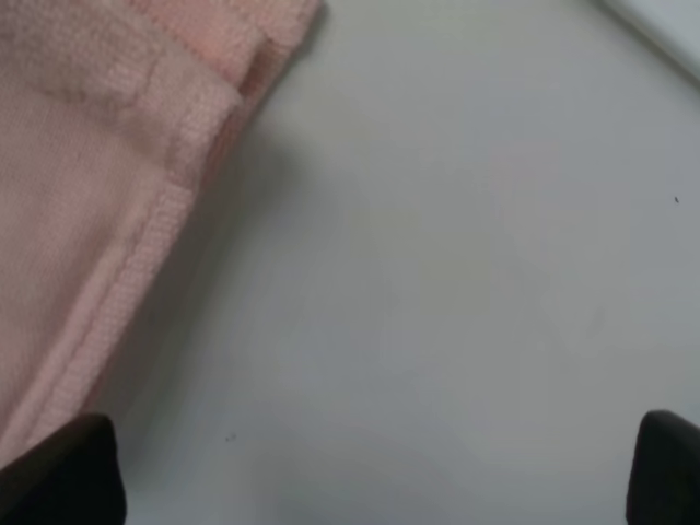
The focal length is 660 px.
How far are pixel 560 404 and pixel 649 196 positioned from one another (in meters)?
0.063

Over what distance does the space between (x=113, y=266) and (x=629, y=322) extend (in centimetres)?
14.0

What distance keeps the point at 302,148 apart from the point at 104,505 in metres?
0.091

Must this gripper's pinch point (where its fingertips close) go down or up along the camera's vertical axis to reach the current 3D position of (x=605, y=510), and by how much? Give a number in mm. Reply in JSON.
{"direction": "down", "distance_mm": 43}

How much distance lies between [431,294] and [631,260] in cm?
5.8

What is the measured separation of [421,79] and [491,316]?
0.066 metres

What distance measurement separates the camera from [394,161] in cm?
17.0

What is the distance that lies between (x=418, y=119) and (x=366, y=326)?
55mm

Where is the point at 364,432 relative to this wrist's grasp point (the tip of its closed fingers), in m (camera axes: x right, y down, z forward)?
(0.001, 0.016, 0.062)

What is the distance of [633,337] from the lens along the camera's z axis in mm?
192

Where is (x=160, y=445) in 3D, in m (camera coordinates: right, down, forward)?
(-0.049, 0.046, 0.172)

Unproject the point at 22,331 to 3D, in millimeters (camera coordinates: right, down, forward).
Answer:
(-77, 16, 157)

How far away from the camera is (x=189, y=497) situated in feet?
0.578

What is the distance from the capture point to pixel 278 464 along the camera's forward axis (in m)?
0.179

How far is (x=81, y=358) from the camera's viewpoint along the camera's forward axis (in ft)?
0.502

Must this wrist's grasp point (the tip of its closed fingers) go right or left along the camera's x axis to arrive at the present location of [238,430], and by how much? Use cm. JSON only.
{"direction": "left", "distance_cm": 3.2}

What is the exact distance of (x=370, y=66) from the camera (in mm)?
165

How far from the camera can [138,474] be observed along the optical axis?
0.173 meters

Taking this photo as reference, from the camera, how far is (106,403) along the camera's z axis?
16.8 cm

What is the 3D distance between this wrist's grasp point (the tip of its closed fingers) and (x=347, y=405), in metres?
0.061

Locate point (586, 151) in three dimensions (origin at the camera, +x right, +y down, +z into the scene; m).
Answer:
(0.063, -0.030, 0.180)

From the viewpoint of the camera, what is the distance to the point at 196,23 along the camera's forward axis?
0.506 feet
